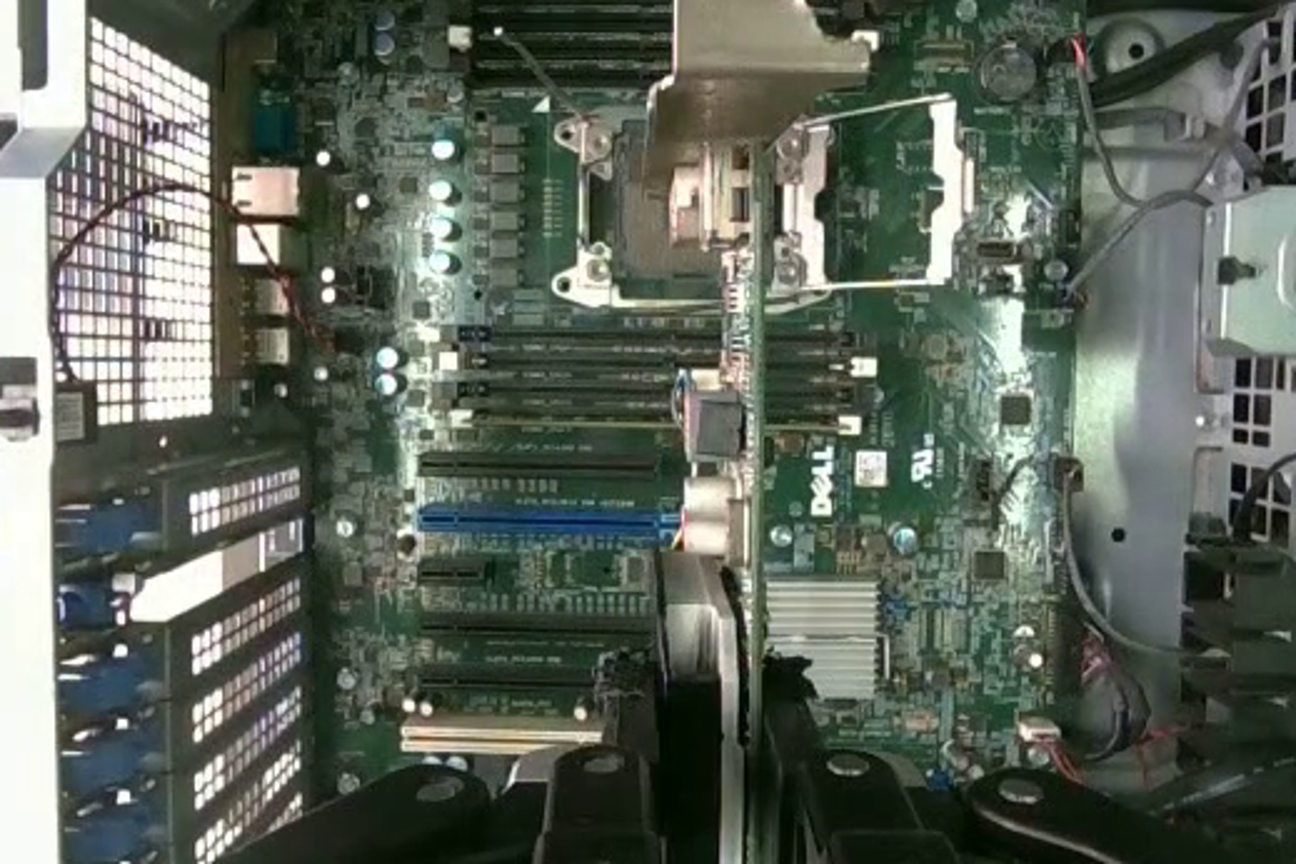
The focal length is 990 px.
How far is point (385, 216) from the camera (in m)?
0.367
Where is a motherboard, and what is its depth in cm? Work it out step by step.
Position in the image: (500, 348)
Endpoints: (270, 375), (1072, 375)
Size in the image = 1072 - 270 = 802 px
Real size ~ 29.7 cm
Depth = focal length * real size / size in the image = 990 * 29.7 / 802 = 36.7 cm
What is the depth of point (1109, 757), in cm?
36.7
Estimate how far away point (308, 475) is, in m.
0.371
